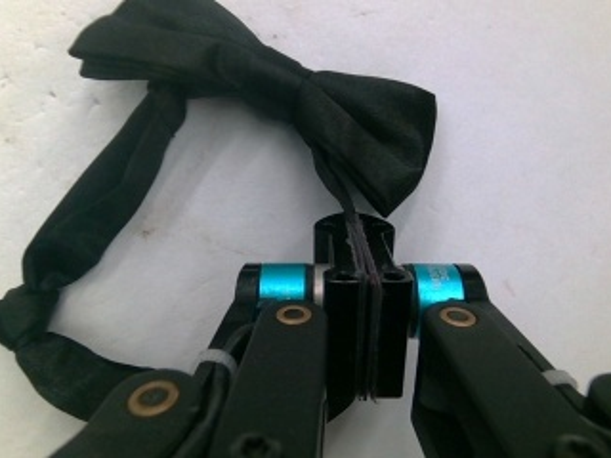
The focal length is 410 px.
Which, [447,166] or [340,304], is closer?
[340,304]

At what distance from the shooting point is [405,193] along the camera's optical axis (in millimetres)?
93

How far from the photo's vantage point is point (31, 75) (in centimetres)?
12.8

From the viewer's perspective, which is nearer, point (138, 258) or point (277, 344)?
point (277, 344)

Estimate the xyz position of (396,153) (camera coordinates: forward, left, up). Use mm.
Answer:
(95, -21, 17)

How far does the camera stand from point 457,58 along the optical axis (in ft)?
0.43

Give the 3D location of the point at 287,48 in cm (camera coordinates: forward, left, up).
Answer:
(13.1, 0.6, 5.7)

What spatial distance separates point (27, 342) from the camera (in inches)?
4.13

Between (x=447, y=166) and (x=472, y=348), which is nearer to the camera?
(x=472, y=348)

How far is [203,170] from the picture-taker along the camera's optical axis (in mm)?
121

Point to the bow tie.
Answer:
(287,90)

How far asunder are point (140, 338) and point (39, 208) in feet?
0.16

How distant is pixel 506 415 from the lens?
50mm

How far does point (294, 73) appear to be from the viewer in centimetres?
9.5

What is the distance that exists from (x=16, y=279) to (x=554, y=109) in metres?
0.17

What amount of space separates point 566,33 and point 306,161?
9.5 centimetres

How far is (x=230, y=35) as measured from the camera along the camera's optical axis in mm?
98

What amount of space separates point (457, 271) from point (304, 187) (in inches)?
2.04
